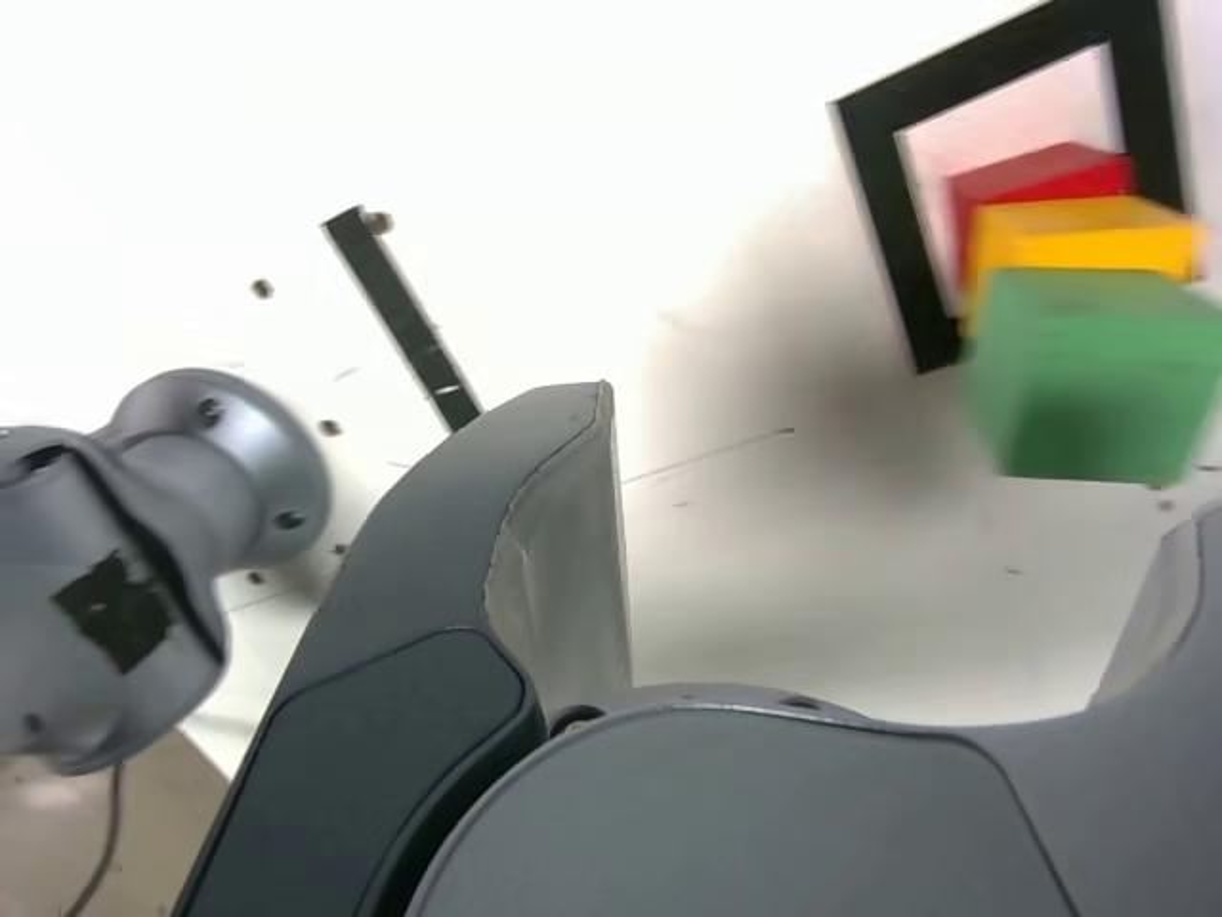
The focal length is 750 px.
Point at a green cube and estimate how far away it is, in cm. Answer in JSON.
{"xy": [1093, 371], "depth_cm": 15.9}
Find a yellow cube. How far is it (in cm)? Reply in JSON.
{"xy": [1096, 234], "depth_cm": 18.2}
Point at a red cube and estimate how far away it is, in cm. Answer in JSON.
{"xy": [1066, 170], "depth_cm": 21.4}
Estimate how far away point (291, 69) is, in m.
0.267
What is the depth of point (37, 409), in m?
0.359
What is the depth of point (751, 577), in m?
0.345
